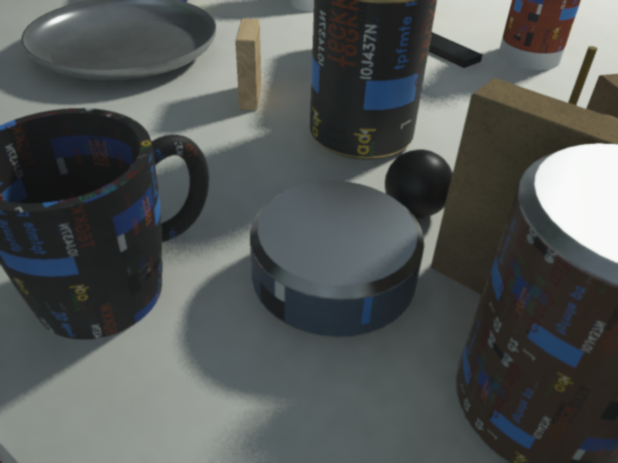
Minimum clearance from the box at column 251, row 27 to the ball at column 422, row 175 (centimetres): 13.4
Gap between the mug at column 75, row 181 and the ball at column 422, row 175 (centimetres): 10.1
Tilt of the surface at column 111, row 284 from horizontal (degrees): 85
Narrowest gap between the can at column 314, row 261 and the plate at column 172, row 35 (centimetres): 19.7
